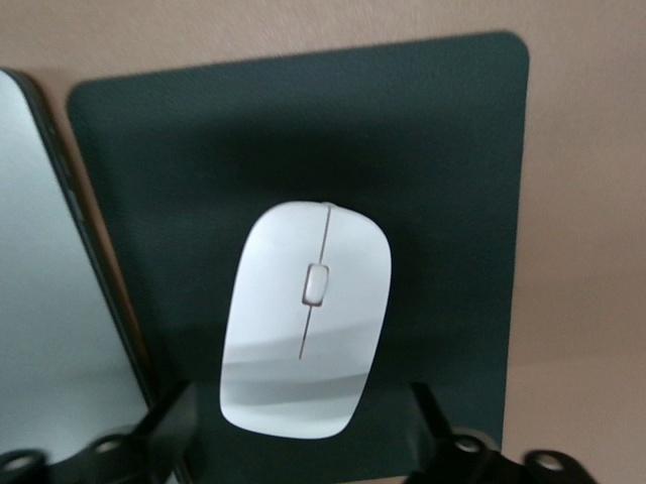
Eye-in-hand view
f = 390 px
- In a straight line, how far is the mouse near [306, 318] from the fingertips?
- 3.8 cm
